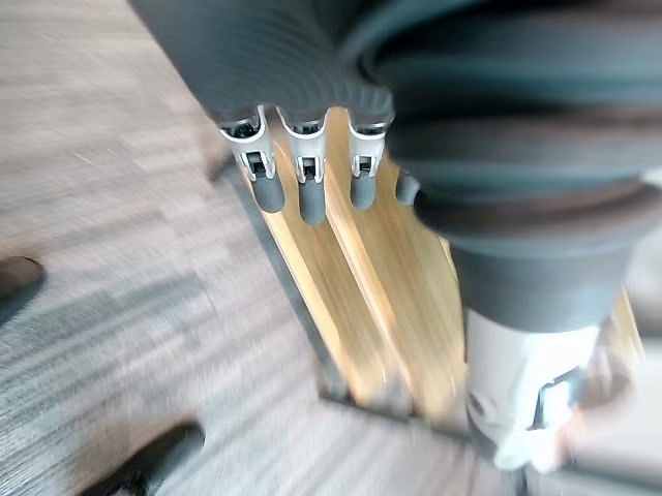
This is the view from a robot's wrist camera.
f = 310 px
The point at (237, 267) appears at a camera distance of 62.4 centimetres.
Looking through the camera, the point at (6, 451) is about 39.7 centimetres away.
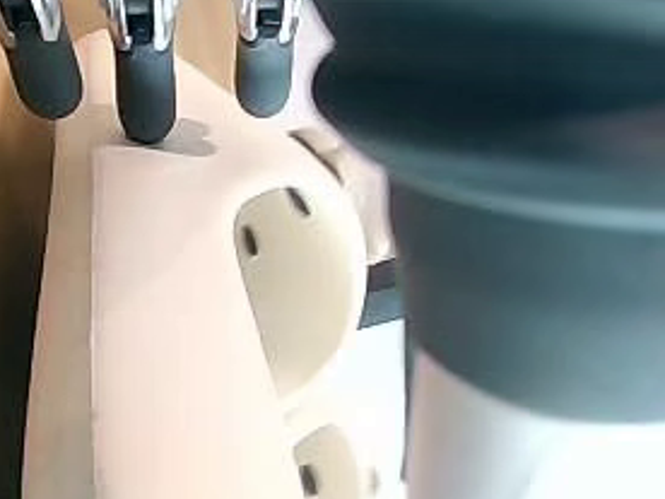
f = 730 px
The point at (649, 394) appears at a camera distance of 6.8 centimetres.
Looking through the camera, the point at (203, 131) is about 14.7 centimetres away.
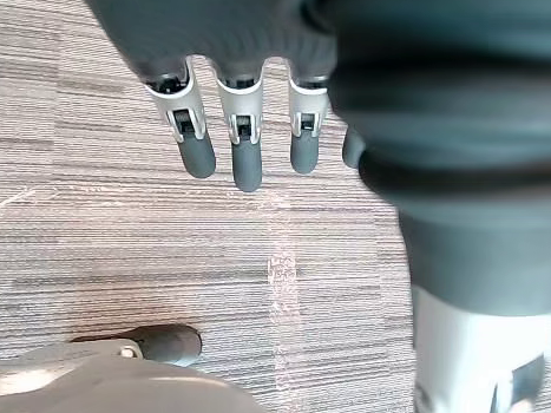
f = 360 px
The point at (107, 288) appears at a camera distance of 50.7 centimetres.
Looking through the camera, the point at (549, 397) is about 70.7 centimetres away.
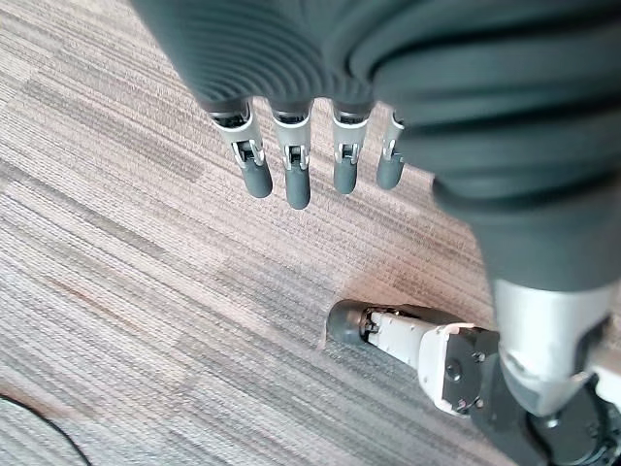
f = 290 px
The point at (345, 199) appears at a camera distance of 48.5 centimetres.
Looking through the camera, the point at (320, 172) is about 49.5 centimetres away.
